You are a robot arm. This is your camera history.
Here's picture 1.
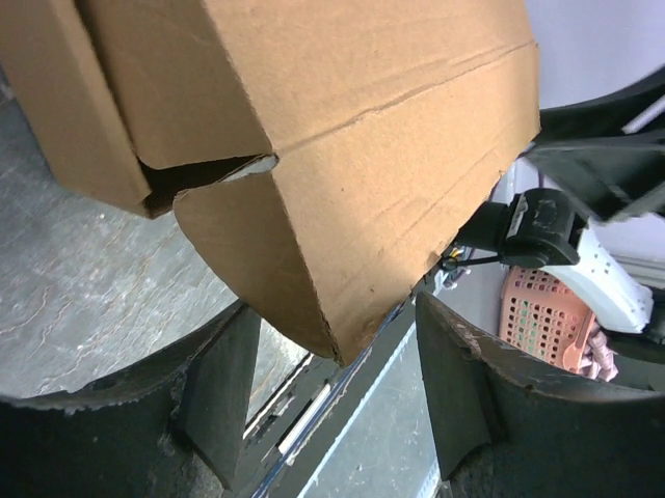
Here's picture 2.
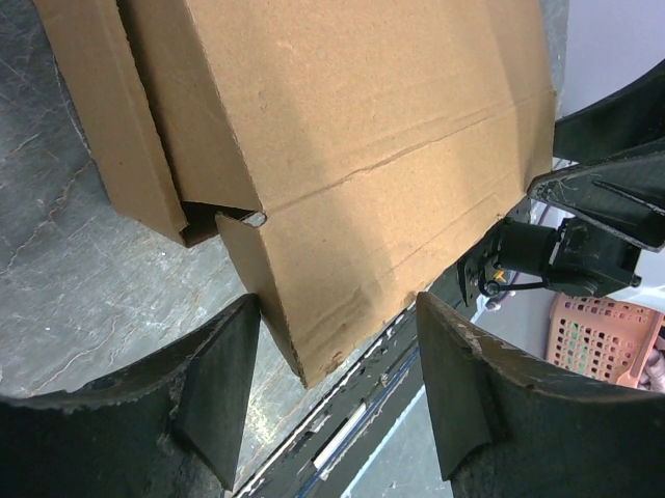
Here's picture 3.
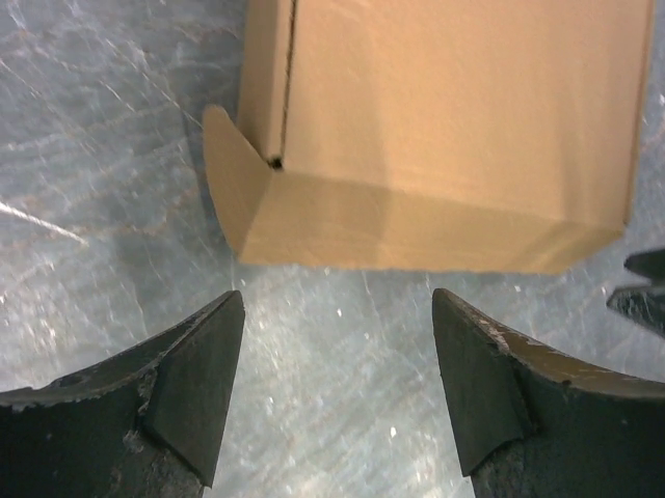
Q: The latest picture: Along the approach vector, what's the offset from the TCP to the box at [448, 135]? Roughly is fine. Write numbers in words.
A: Eight centimetres.
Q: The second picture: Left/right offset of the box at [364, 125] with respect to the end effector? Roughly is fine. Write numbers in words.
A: Right one centimetre.
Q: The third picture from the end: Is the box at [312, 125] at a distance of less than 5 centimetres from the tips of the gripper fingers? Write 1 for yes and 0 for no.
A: 0
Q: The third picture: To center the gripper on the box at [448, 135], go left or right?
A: Right.
